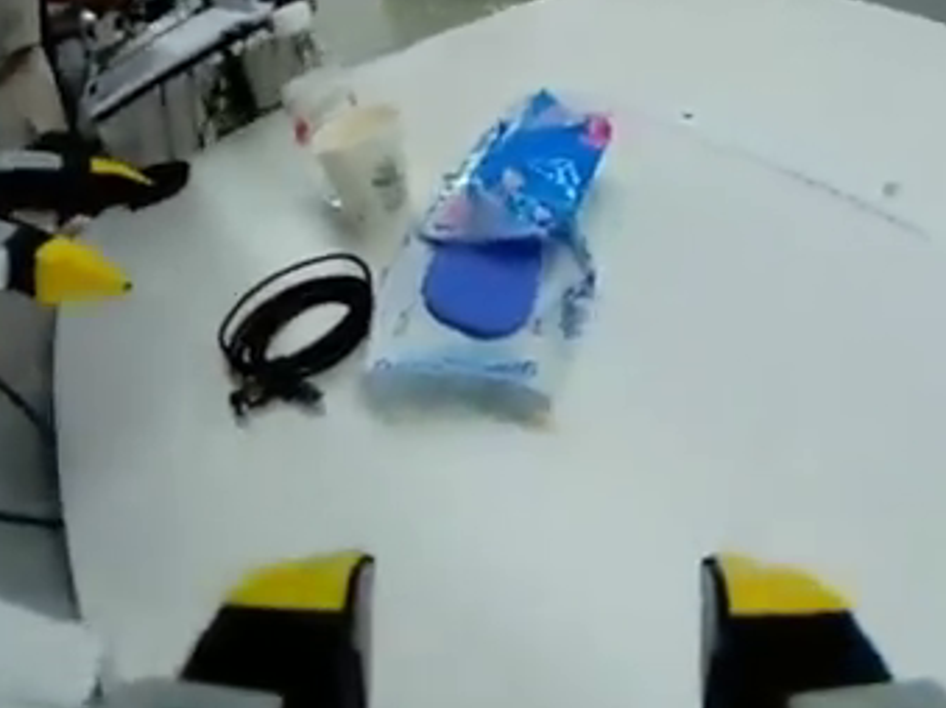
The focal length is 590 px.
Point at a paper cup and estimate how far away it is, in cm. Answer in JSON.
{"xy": [358, 143], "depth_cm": 38.8}
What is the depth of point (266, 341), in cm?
36.3
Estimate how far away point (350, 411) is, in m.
0.314
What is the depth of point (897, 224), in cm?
35.5
